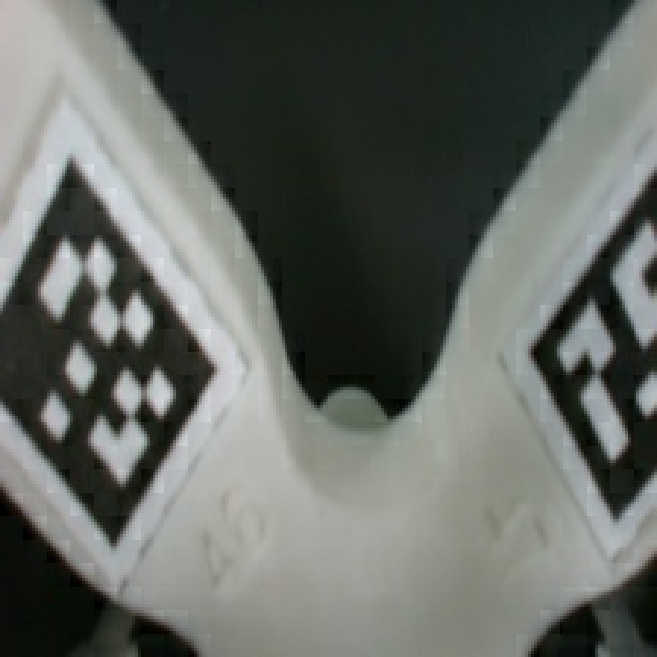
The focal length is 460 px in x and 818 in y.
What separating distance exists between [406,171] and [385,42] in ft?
0.065

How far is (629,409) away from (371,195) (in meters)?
0.067

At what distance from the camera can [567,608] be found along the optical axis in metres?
0.063

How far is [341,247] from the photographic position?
0.112 metres

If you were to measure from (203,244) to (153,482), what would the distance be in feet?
0.059

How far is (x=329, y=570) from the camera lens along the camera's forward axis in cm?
6.1

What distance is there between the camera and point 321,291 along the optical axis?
0.364ft

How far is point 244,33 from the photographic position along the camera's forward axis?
0.116m

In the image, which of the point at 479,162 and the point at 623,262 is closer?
the point at 623,262

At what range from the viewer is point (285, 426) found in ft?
0.190

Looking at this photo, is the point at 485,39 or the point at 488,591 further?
the point at 485,39

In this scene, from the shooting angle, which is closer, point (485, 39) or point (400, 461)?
point (400, 461)

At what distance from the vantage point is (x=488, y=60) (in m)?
0.118

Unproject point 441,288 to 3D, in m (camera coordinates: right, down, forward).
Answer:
(0.026, -0.005, 0.112)

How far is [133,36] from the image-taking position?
116 mm

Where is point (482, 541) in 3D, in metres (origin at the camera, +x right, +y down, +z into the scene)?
(0.019, 0.016, 0.060)

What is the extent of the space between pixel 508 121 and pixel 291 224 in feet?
0.184

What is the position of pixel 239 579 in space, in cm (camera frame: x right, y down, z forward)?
(-1.2, 1.9, 6.0)

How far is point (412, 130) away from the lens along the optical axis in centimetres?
11.5
